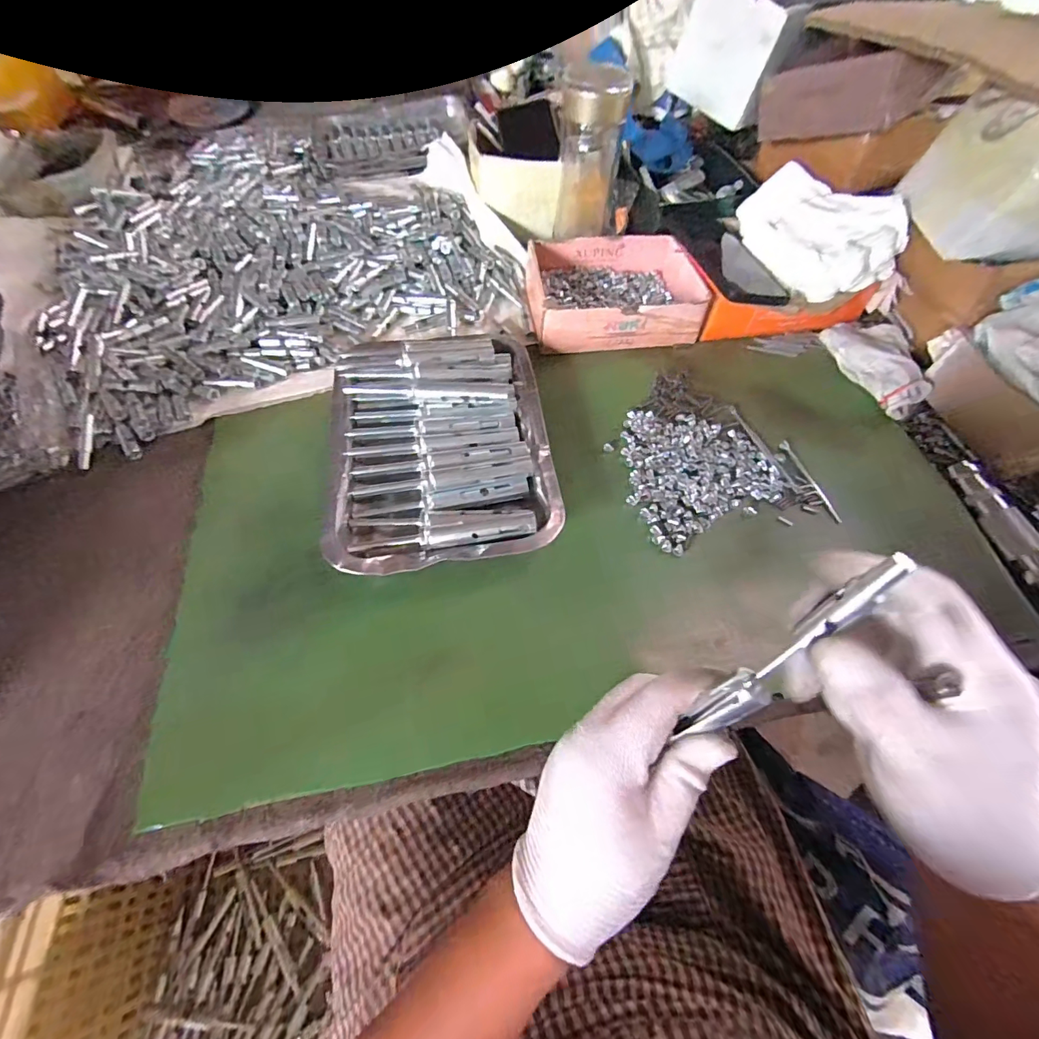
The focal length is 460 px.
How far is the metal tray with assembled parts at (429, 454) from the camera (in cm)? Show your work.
Opposite edges: (328, 512), (566, 514)
Physical span ≈ 20.8 cm
Span in the image = sqrt((566 - 328)^2 + (514 - 512)^2) = 238 px
Distance from the camera = focal length * physical span / span in the image = 460 * 20.8 / 238 = 40.2 cm
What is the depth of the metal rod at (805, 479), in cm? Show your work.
Opposite edges: (780, 443), (837, 524)
Physical span ≈ 8.9 cm
Span in the image = sqrt((837 - 780)^2 + (524 - 443)^2) = 99 px
Distance from the camera = focal length * physical span / span in the image = 460 * 8.9 / 99 = 41.4 cm
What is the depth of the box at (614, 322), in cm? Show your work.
Opposite edges: (526, 303), (710, 289)
Physical span ≈ 20.3 cm
Span in the image = sqrt((710 - 526)^2 + (303 - 289)^2) = 185 px
Distance from the camera = focal length * physical span / span in the image = 460 * 20.3 / 185 = 50.5 cm
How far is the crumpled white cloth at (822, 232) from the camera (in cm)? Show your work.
Opposite edges: (739, 232), (909, 232)
Physical span ≈ 17.9 cm
Span in the image = 909 - 739 = 170 px
Distance from the camera = focal length * physical span / span in the image = 460 * 17.9 / 170 = 48.4 cm
